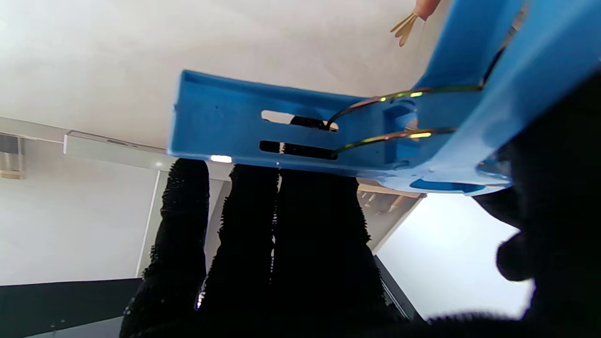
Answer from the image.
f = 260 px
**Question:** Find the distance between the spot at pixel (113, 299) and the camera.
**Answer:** about 184.8 cm

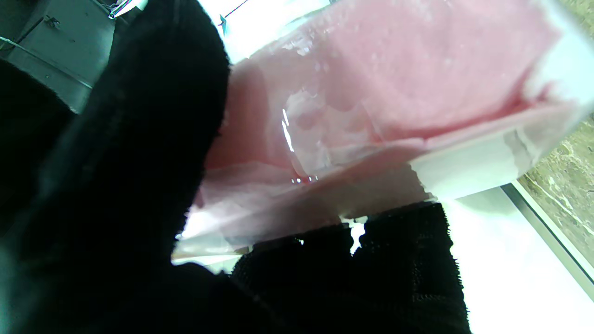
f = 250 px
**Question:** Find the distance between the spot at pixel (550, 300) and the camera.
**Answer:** about 38.6 cm

